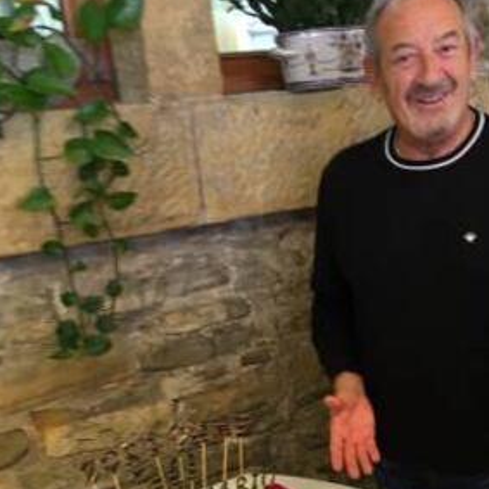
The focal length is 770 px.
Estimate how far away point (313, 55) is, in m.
1.635
